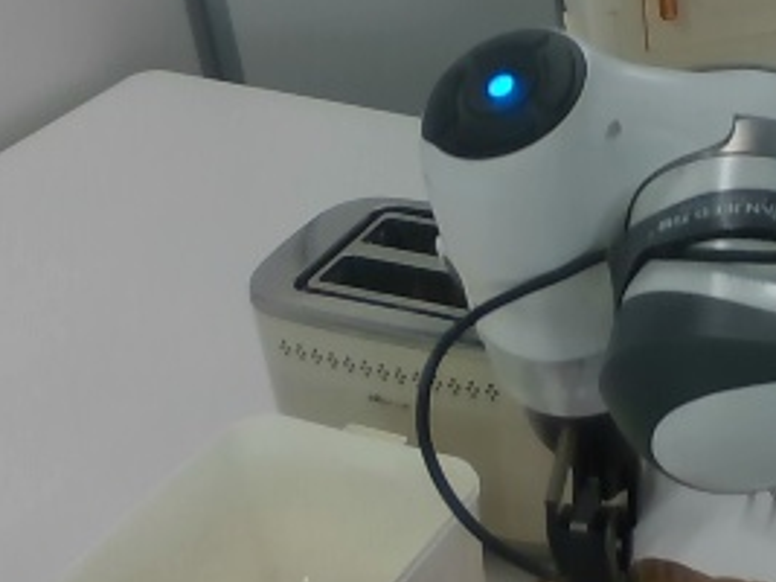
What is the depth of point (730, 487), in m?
0.671
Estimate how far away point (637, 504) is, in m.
0.890
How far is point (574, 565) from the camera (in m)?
0.869
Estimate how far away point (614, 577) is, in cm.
87.7
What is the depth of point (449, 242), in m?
0.724
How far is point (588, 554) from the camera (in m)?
0.865
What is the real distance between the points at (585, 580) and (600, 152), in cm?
28.1
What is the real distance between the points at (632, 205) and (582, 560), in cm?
22.3
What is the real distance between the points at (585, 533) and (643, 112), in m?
0.247
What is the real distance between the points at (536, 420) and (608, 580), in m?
0.093
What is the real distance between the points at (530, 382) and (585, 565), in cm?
12.4
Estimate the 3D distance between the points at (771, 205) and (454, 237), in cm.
13.2
